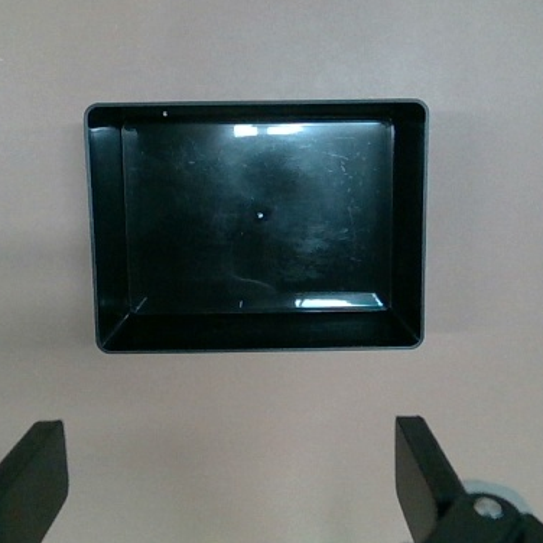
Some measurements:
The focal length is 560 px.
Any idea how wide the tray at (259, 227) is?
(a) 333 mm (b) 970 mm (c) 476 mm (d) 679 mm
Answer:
(a)
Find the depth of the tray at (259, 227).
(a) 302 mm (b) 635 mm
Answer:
(b)
